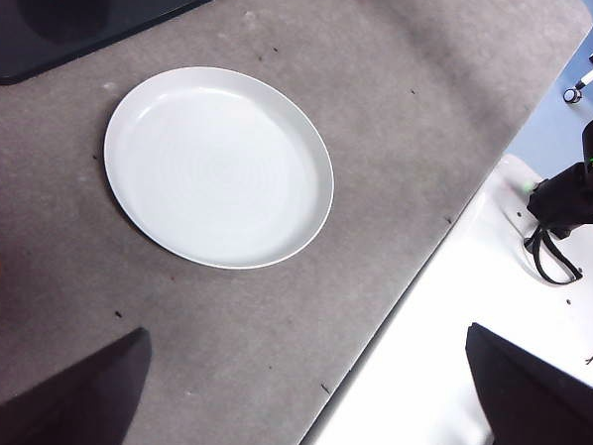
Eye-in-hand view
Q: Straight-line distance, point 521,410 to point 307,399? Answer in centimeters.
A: approx. 26.2 centimeters
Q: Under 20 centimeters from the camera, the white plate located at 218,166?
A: nope
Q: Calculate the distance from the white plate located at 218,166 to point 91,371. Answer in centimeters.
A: approx. 30.0 centimeters
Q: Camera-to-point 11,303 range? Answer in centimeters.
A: approx. 29.2 centimeters
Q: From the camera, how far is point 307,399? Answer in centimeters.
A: approx. 33.5 centimeters
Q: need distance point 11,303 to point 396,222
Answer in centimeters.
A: approx. 31.7 centimeters
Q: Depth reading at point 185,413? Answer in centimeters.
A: approx. 30.3 centimeters
